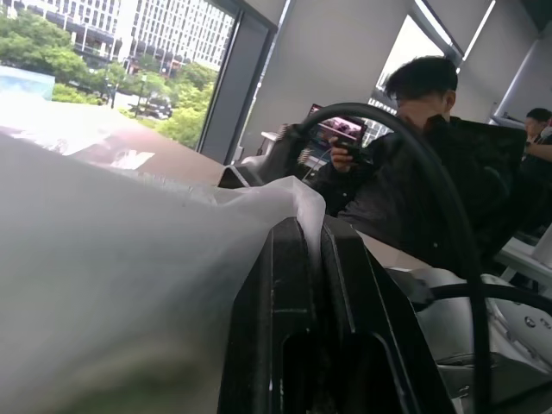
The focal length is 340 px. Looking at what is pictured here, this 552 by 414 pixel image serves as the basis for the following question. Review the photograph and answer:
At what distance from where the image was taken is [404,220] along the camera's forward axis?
95.6cm

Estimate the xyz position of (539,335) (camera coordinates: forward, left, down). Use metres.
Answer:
(0.220, -0.173, 0.083)

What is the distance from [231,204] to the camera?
0.09 meters

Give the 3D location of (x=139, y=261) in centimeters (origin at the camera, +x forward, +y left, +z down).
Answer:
(7.5, 3.0, 1.2)

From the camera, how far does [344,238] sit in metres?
0.08

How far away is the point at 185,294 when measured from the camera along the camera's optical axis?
7.7 centimetres

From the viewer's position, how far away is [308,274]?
65 mm

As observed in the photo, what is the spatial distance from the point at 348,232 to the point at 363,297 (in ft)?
0.07

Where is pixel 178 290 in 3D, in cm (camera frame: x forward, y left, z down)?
(7.6, 2.2, 1.8)

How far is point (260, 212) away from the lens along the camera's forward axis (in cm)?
9.0

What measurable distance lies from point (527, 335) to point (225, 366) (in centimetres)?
24.3

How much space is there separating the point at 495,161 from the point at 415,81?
32.0 centimetres

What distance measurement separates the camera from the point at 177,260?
0.08m

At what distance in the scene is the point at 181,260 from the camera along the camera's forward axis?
7.8 centimetres

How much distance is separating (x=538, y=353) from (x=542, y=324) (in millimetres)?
21

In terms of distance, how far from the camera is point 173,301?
76 mm

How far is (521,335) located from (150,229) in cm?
24.9

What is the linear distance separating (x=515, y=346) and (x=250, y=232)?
21.5cm
